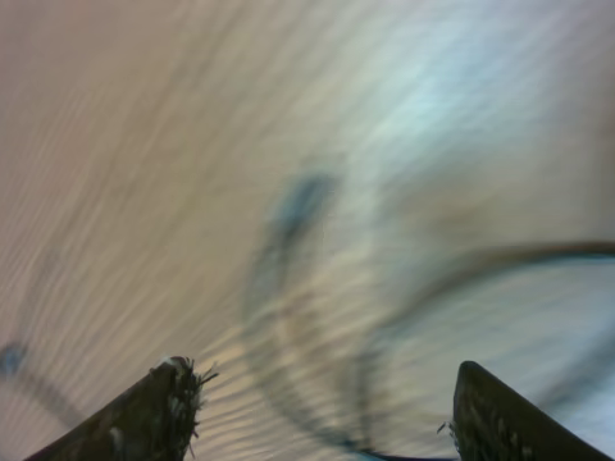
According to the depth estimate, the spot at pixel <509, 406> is 6.9 centimetres from the camera.
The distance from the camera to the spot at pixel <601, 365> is 14.3 centimetres.
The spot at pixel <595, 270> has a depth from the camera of 13.5 centimetres.
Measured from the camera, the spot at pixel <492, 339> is 15.9 centimetres away.
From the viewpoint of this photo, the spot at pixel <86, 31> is 21.0 centimetres away.
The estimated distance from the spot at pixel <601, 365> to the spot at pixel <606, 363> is 0.2 centimetres.
